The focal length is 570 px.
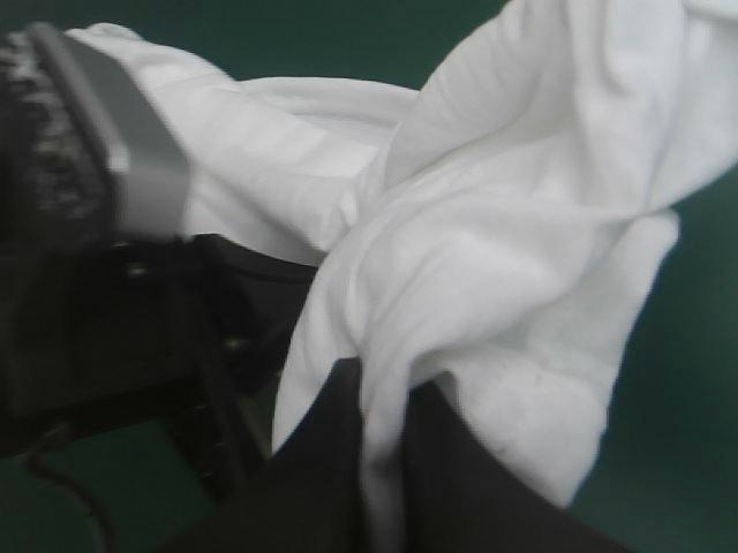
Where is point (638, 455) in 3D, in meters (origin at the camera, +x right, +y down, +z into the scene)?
(0.093, 0.071, 0.197)

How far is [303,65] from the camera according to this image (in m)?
0.30

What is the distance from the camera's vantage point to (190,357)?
195 millimetres

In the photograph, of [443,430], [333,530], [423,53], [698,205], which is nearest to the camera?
[333,530]

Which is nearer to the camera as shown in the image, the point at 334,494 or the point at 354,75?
the point at 334,494

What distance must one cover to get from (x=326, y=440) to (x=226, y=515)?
0.02 m

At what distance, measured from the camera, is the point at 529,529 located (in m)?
0.06

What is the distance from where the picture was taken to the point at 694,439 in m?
0.19

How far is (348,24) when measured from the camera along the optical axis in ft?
0.94

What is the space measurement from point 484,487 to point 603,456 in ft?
0.50

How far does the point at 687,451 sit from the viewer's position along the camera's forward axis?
0.623 ft

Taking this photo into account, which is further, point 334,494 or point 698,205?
point 698,205

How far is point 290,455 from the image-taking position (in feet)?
0.27

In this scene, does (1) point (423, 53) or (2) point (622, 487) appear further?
(1) point (423, 53)

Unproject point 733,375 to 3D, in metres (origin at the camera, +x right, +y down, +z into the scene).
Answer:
(0.119, 0.041, 0.188)

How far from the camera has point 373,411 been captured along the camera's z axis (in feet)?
0.33

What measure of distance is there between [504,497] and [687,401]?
0.15 meters

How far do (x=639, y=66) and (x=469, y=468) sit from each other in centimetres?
8.4

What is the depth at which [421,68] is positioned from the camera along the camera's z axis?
261 millimetres

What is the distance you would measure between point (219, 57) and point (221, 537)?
1.035 ft

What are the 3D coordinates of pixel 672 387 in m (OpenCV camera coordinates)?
(0.103, 0.047, 0.195)

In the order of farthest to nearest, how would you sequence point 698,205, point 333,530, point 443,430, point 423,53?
point 423,53 > point 698,205 > point 443,430 > point 333,530
